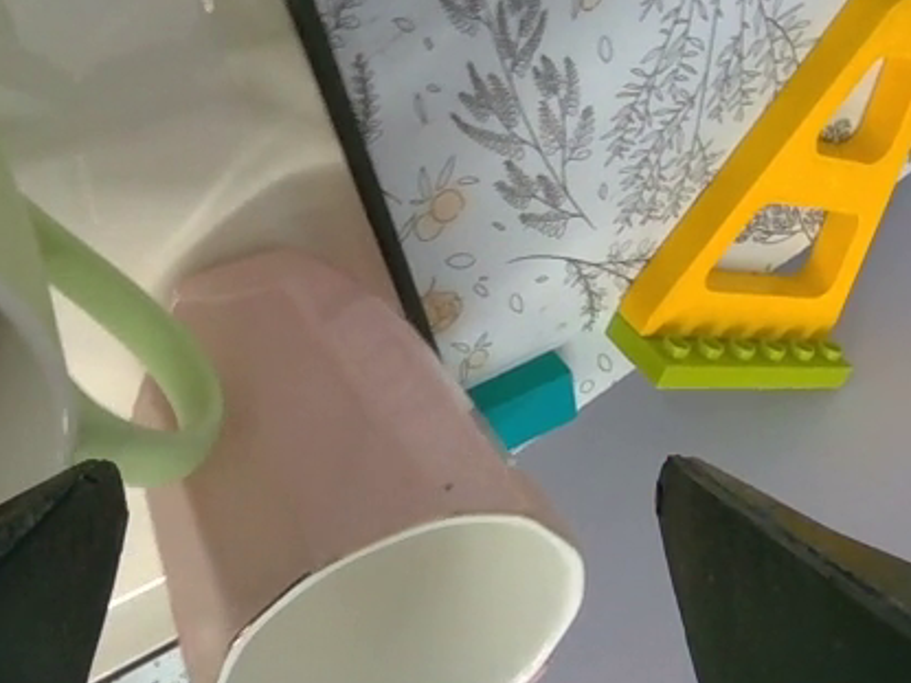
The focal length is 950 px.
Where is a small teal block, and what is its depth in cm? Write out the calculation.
Location: (525, 394)
Edges: (513, 369), (546, 434)
Span in the image = √((546 − 513)² + (434 − 369)²) = 73 px
Physical span ≈ 2.6 cm
Distance = focal length × physical span ÷ span in the image = 950 × 2.6 ÷ 73 = 33.8 cm
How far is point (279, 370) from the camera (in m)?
0.206
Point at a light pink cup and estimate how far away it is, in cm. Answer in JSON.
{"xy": [354, 545], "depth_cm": 16.4}
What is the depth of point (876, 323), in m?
0.361
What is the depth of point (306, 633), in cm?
21.3
